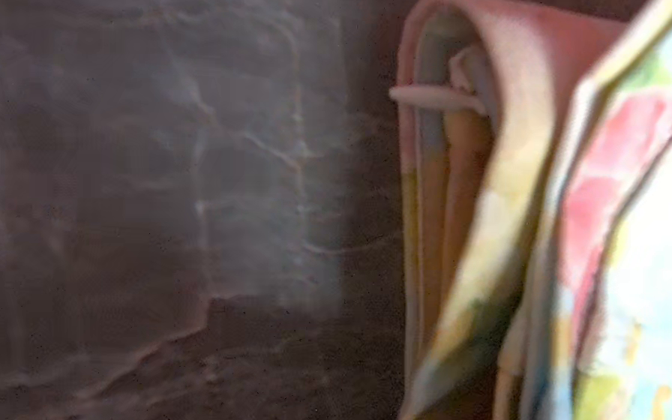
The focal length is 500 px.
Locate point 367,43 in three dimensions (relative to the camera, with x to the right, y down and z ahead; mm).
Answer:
(6, -24, 81)

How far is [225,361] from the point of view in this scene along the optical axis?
0.264 feet

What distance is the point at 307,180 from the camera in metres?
0.081

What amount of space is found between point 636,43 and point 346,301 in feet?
0.188

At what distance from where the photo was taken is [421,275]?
84 mm

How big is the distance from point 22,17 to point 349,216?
0.153 ft

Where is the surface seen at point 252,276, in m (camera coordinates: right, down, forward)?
(-0.012, 0.010, 0.080)

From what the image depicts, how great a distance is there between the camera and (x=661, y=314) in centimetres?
7.2

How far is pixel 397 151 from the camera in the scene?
0.087m

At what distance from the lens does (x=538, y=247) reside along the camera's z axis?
0.205 ft

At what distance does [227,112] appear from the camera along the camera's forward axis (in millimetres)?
75

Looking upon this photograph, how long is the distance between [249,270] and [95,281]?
19 mm

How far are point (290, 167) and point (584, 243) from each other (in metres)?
0.044

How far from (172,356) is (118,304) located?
0.41 inches

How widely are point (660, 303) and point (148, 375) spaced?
77 millimetres

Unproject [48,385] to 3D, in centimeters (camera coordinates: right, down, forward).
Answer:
(-3.5, 2.1, 7.2)

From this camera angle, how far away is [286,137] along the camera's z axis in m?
0.079

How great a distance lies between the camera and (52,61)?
0.217 feet
